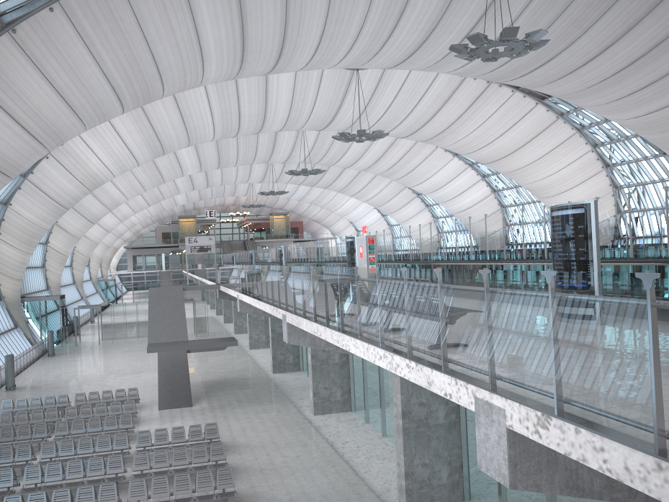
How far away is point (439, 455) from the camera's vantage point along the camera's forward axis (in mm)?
15894

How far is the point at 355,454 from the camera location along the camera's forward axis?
20145 mm

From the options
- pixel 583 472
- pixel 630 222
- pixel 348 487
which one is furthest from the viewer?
pixel 348 487

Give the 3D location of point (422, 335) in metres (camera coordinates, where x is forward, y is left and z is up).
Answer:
(6.97, -0.96, -0.92)

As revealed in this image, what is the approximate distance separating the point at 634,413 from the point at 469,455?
12655 millimetres

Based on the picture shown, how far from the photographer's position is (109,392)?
1081 inches

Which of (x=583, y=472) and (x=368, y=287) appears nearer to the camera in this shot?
(x=583, y=472)

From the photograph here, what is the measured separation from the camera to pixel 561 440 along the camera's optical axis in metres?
4.59

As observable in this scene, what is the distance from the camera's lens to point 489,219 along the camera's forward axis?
1807 cm

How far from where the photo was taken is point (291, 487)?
1730cm

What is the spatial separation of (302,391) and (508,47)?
17.7m

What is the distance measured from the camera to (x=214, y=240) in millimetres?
34236

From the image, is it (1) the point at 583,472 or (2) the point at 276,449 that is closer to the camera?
(1) the point at 583,472

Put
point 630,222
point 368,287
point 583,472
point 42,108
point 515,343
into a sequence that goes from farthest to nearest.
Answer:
1. point 42,108
2. point 630,222
3. point 368,287
4. point 583,472
5. point 515,343

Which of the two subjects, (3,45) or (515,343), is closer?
(515,343)

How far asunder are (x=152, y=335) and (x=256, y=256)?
36553 millimetres

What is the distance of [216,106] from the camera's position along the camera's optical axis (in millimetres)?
45385

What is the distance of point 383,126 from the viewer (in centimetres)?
5313

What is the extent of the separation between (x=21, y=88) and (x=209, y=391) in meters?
15.6

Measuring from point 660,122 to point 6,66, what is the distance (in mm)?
35728

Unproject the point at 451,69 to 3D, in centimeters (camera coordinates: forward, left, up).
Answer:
(3801, -697, 1078)

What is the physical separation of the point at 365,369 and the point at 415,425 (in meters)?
8.09

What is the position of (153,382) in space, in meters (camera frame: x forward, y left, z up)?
(33.44, 9.49, -6.92)
